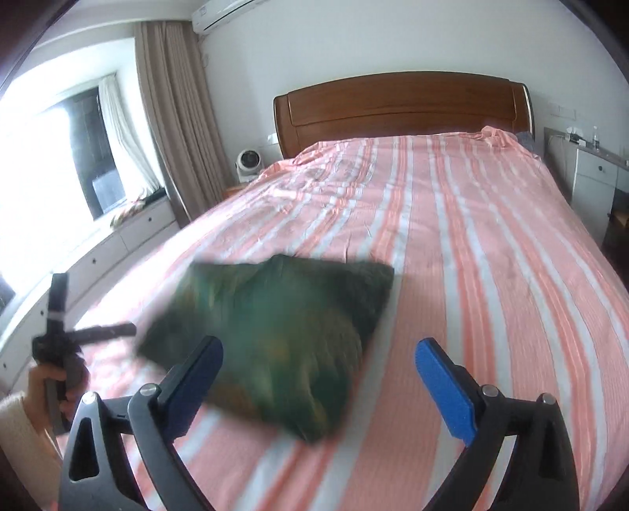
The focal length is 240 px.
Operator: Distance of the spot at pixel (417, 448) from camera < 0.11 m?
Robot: no
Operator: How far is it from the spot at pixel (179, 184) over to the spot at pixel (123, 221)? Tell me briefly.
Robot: approx 0.59 m
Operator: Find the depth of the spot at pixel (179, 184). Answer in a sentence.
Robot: The camera is 1.75 m from the spot at pixel (179, 184).
